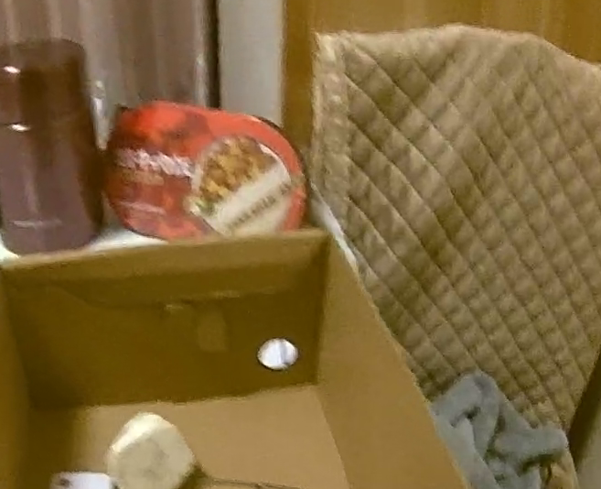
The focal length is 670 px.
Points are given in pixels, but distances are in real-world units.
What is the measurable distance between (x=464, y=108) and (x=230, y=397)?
40.1 centimetres

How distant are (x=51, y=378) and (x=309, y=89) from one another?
416 millimetres

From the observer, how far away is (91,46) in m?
1.38

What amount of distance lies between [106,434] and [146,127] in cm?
30.8

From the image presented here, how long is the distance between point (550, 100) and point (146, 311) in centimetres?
50.9

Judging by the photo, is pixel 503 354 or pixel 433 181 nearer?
pixel 433 181

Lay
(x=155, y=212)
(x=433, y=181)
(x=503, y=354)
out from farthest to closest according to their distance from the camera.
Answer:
(x=503, y=354) → (x=433, y=181) → (x=155, y=212)

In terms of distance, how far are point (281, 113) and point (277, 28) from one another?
9.2 cm

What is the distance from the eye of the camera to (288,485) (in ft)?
1.36

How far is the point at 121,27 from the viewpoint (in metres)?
1.41

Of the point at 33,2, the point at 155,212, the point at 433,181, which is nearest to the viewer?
the point at 155,212

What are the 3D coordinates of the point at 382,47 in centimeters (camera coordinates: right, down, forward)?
(8.8, -19.5, 66.2)

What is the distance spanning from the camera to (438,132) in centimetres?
70.0

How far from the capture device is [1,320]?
0.38m

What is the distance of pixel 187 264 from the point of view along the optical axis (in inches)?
16.31

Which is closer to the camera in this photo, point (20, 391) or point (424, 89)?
point (20, 391)

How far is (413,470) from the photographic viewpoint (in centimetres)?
31.8

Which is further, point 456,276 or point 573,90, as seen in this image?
point 456,276

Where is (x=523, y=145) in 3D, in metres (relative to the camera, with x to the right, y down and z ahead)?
(0.247, -0.112, 0.719)

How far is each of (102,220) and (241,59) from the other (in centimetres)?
50.9

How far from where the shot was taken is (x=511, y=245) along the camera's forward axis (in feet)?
2.51

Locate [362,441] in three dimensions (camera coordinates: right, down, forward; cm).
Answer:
(4.0, 11.4, 39.6)

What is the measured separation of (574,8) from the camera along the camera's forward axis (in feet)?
2.34
